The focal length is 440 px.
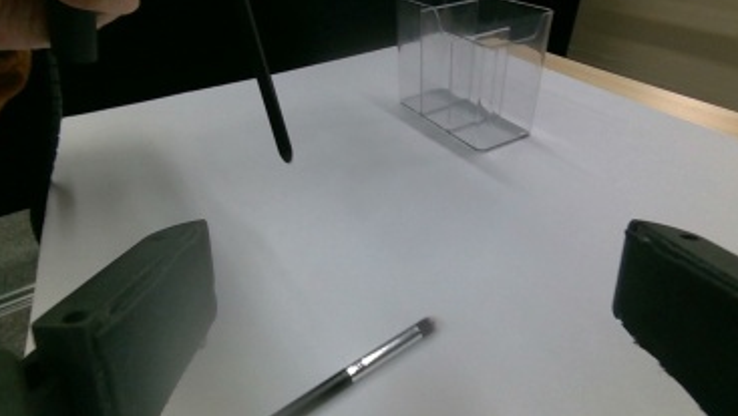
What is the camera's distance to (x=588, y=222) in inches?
10.85

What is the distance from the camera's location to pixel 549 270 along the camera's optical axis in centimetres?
24.6

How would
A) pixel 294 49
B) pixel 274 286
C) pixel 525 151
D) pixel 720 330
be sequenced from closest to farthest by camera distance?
pixel 720 330, pixel 274 286, pixel 525 151, pixel 294 49

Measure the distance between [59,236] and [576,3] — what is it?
1392mm

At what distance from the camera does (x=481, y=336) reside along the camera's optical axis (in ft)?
0.699

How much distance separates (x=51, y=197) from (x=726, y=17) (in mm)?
1586

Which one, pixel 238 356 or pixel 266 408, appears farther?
pixel 238 356

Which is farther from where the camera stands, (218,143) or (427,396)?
(218,143)

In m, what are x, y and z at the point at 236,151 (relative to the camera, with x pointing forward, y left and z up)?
(0.380, 0.115, 0.049)

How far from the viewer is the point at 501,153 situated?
0.349m

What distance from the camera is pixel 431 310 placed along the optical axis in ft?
0.751

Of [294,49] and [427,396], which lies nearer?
[427,396]

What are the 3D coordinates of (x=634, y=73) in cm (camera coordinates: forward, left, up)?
(145.3, -89.7, 45.5)

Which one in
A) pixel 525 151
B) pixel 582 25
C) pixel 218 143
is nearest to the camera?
pixel 525 151

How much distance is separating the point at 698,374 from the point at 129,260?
9.7cm

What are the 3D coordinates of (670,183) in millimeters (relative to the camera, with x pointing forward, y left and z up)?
(302, -212, 17)

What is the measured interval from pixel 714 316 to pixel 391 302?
17.6cm

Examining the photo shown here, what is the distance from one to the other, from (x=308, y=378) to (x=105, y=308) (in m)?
0.156

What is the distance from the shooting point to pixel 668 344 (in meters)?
0.076

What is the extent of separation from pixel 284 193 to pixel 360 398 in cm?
17.3

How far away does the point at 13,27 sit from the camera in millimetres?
251

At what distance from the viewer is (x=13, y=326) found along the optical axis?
1158mm

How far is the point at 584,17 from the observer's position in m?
1.529
